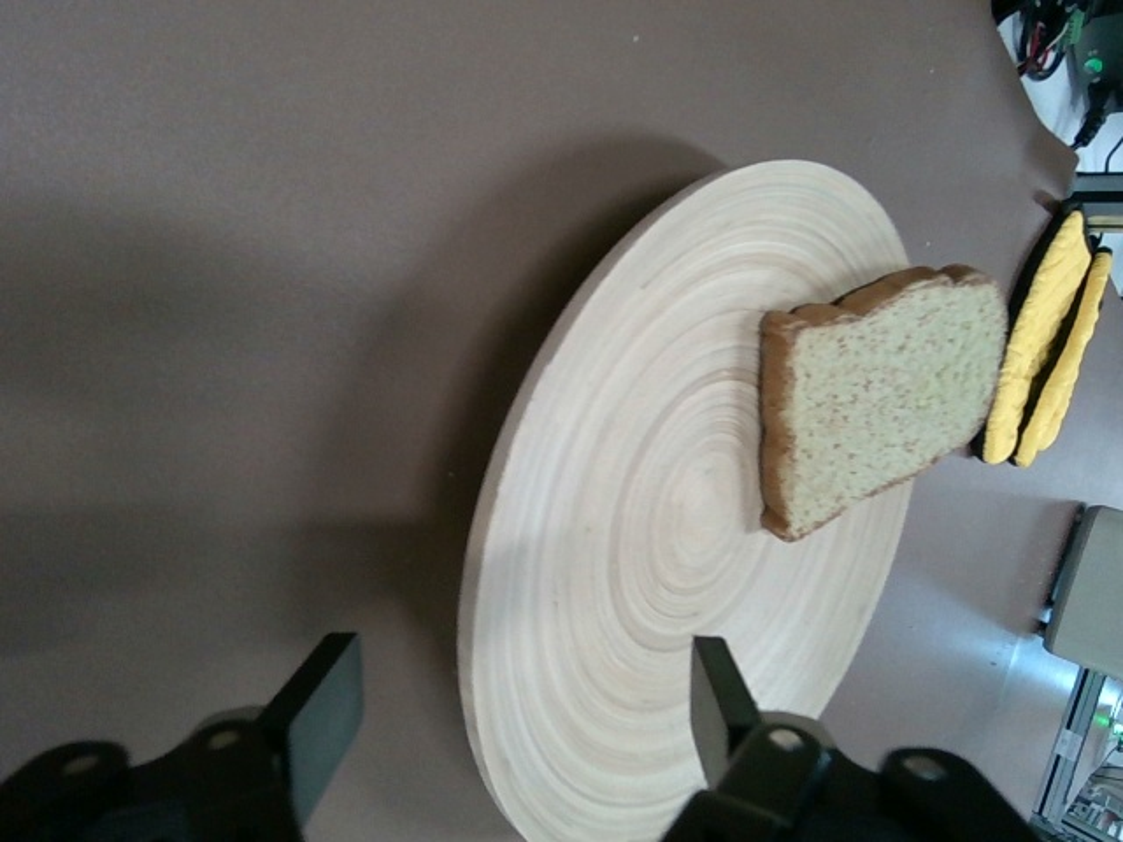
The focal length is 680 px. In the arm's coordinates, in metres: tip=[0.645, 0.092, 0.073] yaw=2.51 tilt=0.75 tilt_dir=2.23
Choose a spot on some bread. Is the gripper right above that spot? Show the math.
Bread: at (879, 378)
Where the gripper would land: (378, 577)
Error right in the image ≈ 0.237 m
Error up in the image ≈ 0.037 m
Image right, in the arm's axes = (cos(yaw), sin(yaw)) = (cos(2.51), sin(2.51)) = (-0.807, 0.590)
Image up, in the arm's axes = (-sin(yaw), cos(yaw)) = (-0.590, -0.807)
Move = error right × image right + error up × image up = 0.237 × (-0.807, 0.590) + 0.037 × (-0.590, -0.807) = (-0.213, 0.110) m
New position = tip + move = (0.645, 0.092) + (-0.213, 0.110) = (0.432, 0.202) m
Distance to move = √((-0.213)² + 0.110²) = 0.240 m
Lined up (within 0.02 m)? 0.240 ≥ 0.02, so no
